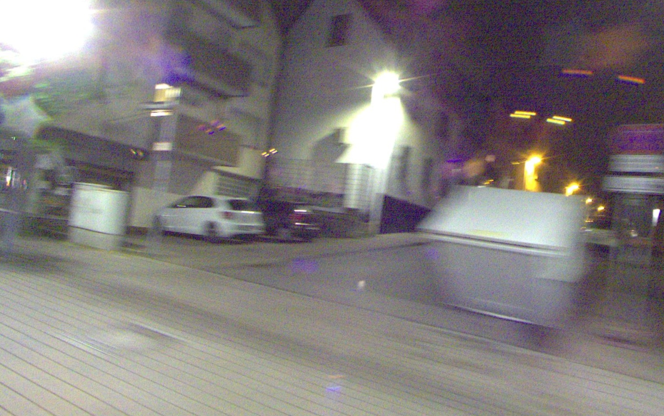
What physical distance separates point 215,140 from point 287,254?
21.8ft

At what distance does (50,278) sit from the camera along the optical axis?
7.62m

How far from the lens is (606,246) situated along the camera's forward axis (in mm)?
21754

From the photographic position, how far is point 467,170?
1135 inches

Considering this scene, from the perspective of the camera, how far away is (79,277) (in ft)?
25.8

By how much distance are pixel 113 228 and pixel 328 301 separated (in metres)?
6.04

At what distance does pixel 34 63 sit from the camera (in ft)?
29.8

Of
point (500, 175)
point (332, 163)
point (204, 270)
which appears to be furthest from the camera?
point (500, 175)

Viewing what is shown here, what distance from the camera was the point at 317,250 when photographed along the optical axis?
14593 millimetres

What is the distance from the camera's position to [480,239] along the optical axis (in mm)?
6636

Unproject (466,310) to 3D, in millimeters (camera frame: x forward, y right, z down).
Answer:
(7871, 2306, 1675)

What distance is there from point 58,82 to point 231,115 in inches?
363

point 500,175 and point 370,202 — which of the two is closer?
point 370,202

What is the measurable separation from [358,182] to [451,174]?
25.9 feet

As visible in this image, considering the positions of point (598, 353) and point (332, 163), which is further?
point (332, 163)

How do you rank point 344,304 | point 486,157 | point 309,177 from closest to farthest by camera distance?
point 344,304
point 309,177
point 486,157

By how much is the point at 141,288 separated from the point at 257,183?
14.9 metres

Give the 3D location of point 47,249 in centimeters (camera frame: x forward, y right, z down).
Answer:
(1082, -629, 90)

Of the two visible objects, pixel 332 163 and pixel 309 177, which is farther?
pixel 309 177

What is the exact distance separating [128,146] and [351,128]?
29.5ft

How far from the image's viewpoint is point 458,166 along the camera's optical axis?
28671mm

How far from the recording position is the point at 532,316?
721cm

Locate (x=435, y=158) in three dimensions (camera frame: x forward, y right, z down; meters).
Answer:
(24.10, 5.34, -2.45)
